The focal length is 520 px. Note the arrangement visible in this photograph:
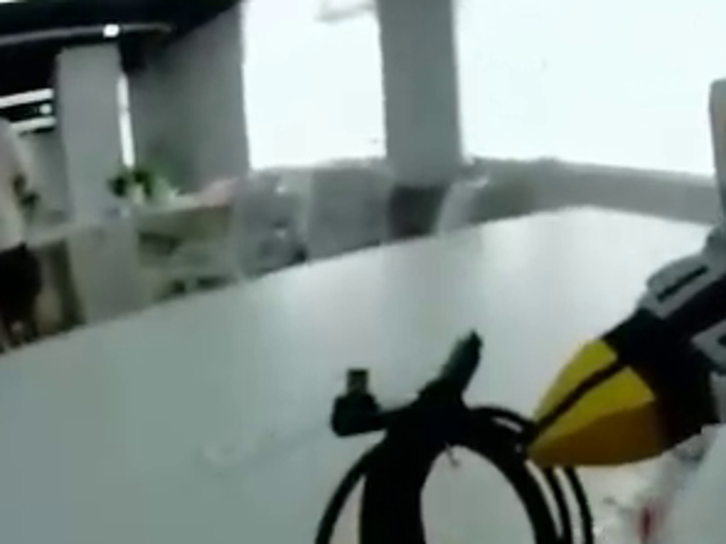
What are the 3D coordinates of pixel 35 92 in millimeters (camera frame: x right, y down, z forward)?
(-3642, -2174, 4829)

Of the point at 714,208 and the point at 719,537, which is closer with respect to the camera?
the point at 719,537

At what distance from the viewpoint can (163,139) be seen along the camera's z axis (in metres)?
5.690

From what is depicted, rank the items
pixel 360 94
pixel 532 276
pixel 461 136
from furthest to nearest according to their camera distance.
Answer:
pixel 360 94
pixel 461 136
pixel 532 276

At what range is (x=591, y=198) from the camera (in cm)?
248.3

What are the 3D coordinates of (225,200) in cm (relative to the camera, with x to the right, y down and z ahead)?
(-82.8, -44.6, 307.9)

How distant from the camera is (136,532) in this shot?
13.49 inches

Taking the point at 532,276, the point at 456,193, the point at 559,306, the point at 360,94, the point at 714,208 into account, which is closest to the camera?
the point at 559,306

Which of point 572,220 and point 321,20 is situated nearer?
point 572,220

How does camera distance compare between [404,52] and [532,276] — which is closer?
[532,276]

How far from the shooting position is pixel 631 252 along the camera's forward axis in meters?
1.205

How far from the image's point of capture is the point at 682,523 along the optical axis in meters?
0.304

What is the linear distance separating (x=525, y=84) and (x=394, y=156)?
1.047 metres

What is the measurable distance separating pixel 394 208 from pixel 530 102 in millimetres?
962

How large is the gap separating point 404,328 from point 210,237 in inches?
105.82

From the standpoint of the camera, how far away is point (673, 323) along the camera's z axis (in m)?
0.167

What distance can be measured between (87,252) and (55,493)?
2.670 meters

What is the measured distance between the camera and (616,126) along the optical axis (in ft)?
7.660

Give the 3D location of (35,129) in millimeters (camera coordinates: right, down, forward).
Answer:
(-3500, -1679, 4725)

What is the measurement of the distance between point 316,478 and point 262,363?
279mm

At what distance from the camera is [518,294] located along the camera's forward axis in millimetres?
889

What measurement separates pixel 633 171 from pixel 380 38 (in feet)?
6.218

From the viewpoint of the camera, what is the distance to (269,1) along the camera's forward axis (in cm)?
409.1
